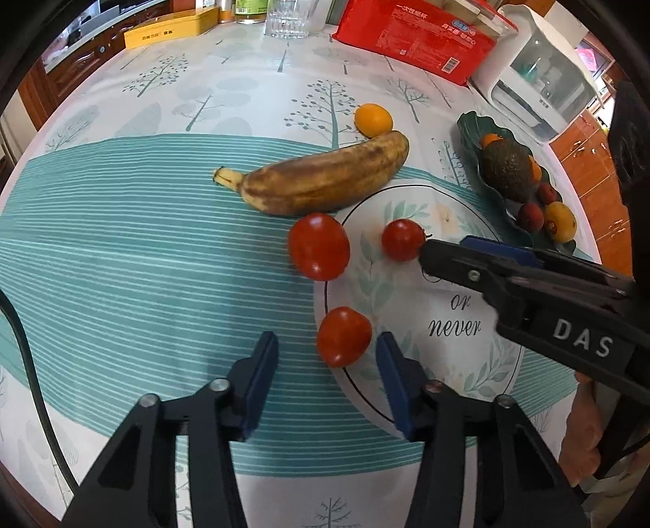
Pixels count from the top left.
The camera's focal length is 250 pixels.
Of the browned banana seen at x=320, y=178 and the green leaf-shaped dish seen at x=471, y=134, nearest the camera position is the browned banana.
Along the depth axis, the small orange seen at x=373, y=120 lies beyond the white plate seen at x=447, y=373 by 3.5 centimetres.
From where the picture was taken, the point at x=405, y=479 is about 11.4 centimetres away.
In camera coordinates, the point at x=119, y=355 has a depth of 10.2 centimetres.
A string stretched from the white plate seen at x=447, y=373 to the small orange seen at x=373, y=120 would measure 20.3 centimetres.
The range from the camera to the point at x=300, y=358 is 12.9 centimetres.
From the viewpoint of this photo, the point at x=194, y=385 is 11.0 centimetres away.
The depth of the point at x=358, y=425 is 12.2 centimetres.
